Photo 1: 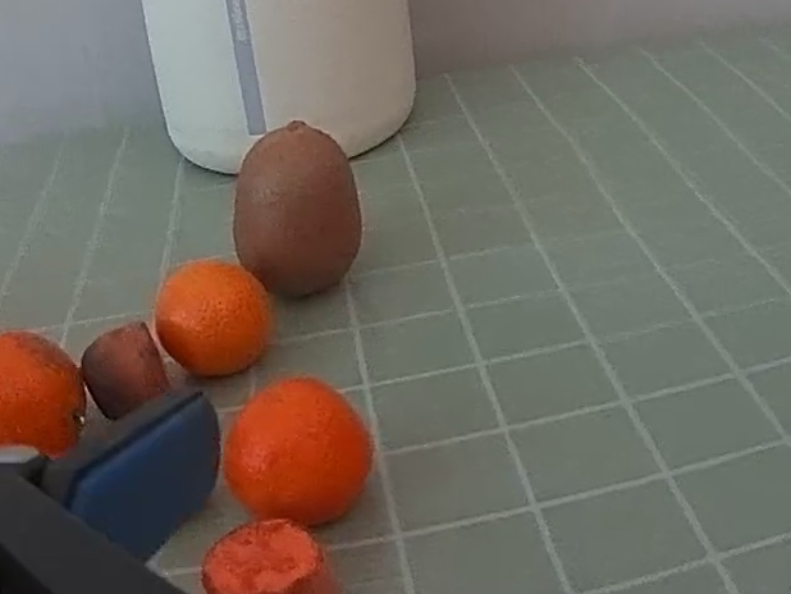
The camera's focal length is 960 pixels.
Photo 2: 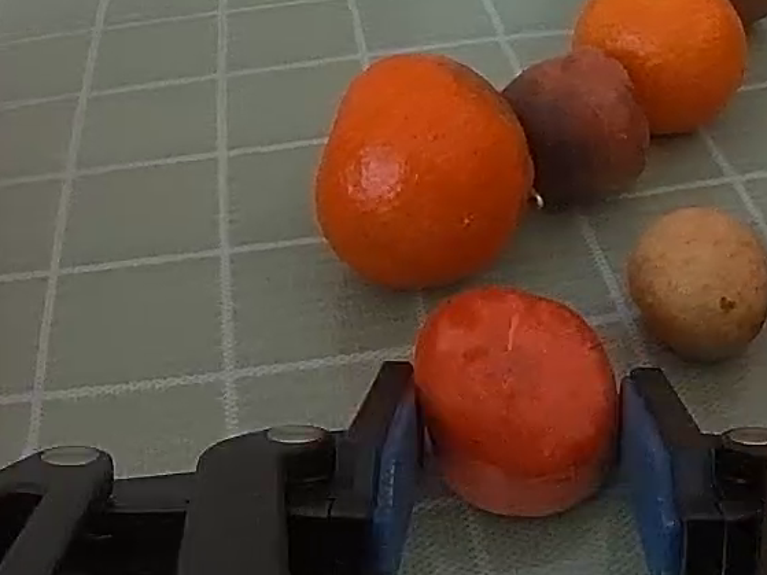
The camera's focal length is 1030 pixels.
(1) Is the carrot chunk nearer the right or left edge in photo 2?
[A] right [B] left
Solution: [A]
